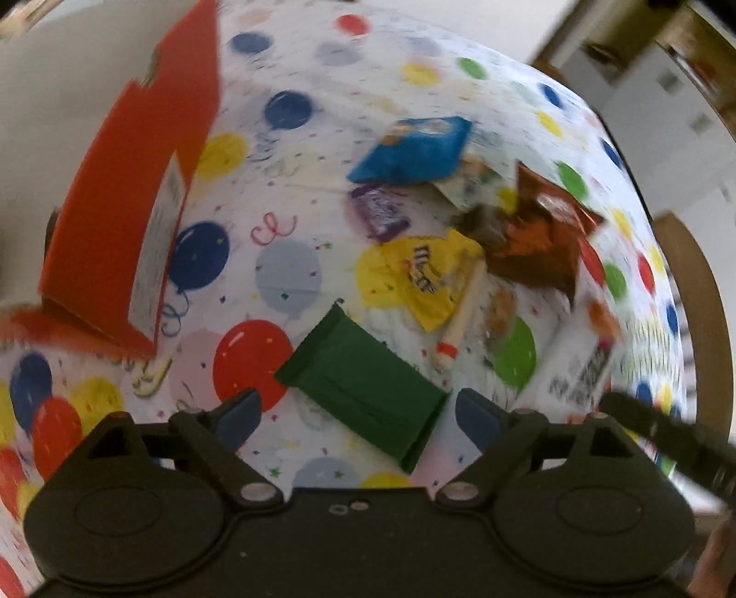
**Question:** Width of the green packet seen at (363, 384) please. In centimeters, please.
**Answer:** 5 cm

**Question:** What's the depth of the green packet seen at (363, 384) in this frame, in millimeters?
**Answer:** 181 mm

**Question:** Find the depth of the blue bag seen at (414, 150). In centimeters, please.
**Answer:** 20 cm

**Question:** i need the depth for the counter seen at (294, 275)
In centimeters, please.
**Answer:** 19 cm

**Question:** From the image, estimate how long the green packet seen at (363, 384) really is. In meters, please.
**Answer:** 0.09 m

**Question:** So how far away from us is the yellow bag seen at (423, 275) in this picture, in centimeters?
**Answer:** 19 cm

